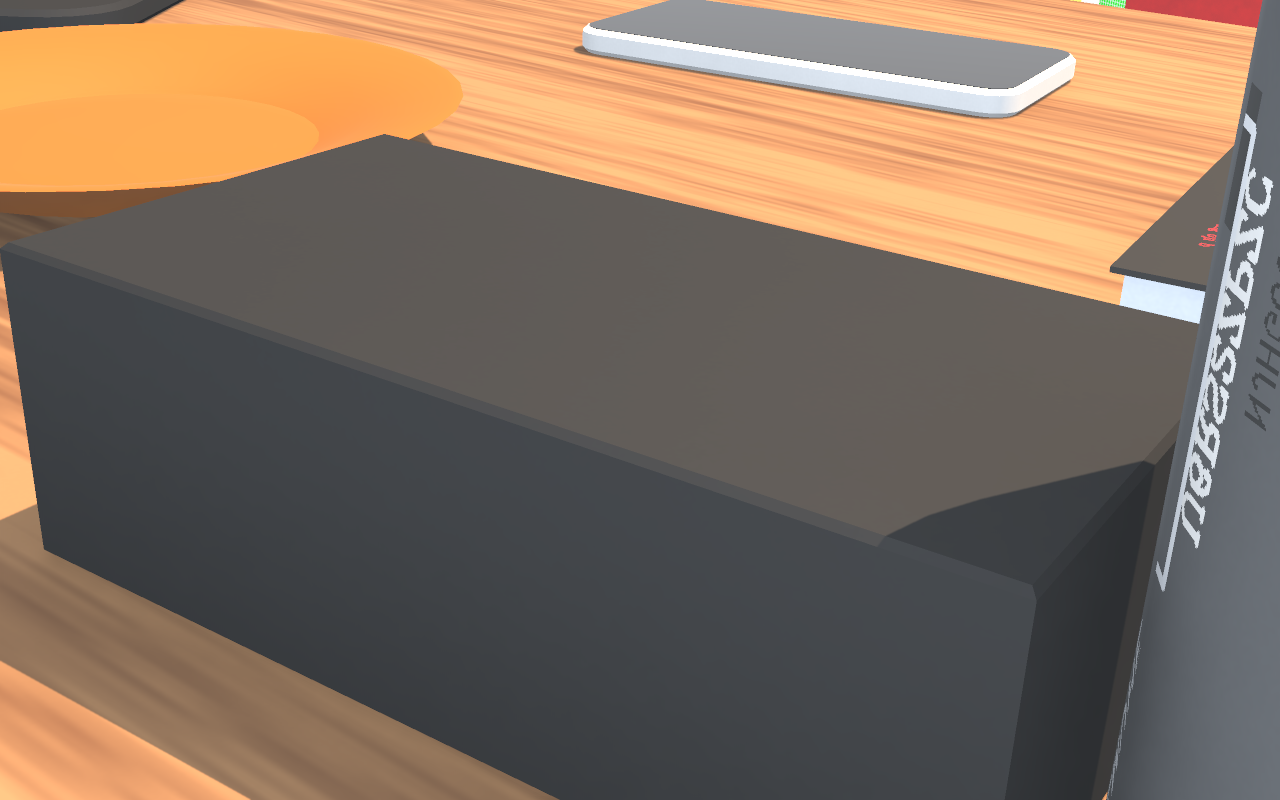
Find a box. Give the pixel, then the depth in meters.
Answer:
(611, 475), 0.145 meters

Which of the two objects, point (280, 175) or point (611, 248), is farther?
point (280, 175)

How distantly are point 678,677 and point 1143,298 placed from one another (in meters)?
0.121

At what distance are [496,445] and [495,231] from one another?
0.178 ft

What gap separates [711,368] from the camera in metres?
0.162

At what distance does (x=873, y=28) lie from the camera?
514mm

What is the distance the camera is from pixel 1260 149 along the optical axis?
11.2 centimetres

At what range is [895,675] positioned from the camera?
134 mm

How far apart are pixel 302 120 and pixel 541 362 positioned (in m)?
0.260

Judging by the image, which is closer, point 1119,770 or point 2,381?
point 1119,770

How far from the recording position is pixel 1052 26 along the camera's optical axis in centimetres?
57.0

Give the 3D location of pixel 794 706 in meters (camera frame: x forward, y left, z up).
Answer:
(0.142, -0.014, -0.028)

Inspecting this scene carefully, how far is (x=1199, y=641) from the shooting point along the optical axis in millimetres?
122

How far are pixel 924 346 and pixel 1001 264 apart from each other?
0.548ft

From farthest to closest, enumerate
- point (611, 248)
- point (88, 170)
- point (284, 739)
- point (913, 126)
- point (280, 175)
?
1. point (913, 126)
2. point (88, 170)
3. point (280, 175)
4. point (611, 248)
5. point (284, 739)

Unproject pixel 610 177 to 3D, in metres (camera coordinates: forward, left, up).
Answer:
(0.377, 0.007, 0.054)

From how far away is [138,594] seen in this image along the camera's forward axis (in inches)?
7.83

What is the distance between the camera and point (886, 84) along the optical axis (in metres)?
0.453
